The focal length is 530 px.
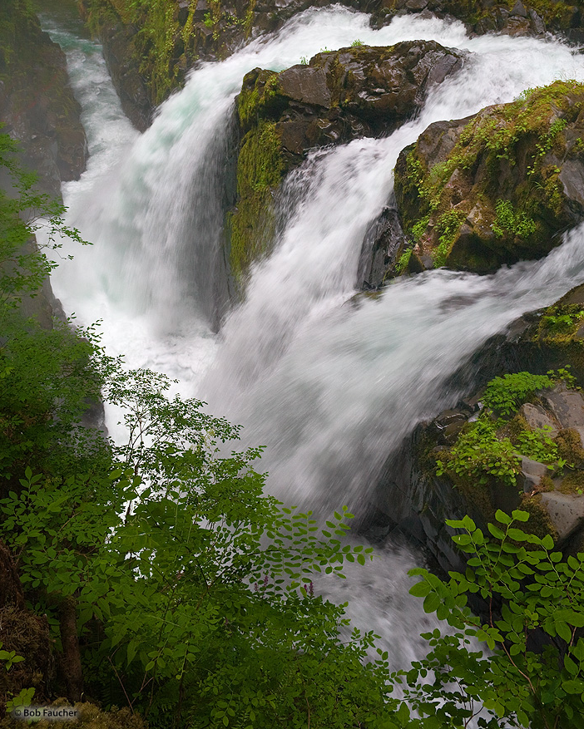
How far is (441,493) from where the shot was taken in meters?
4.11

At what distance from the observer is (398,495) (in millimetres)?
4630

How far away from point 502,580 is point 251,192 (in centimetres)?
847

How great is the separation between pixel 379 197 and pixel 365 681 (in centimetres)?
609

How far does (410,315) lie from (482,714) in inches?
137

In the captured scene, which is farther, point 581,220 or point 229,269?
point 229,269

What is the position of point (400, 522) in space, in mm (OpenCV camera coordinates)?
(941, 1368, 4616)

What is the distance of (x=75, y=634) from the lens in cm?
239

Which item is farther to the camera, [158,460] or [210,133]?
[210,133]

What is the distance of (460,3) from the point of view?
10.1 meters

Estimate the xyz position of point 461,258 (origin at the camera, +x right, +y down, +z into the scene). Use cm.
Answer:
(186, -116, 583)

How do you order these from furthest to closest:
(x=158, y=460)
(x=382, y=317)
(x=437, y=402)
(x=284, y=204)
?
(x=284, y=204) → (x=382, y=317) → (x=437, y=402) → (x=158, y=460)

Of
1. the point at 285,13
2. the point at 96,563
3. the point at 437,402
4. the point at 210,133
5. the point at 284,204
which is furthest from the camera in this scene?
the point at 285,13

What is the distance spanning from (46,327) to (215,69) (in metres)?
7.31

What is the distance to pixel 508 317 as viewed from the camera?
191 inches

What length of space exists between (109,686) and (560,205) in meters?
5.35

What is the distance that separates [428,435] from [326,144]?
5.81 metres

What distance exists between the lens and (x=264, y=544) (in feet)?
16.5

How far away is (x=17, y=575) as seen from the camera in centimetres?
236

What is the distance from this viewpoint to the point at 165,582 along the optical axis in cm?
229

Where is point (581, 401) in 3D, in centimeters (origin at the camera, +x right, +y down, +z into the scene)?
(210, 26, 384)

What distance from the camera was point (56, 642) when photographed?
2515mm

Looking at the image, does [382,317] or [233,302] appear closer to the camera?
[382,317]
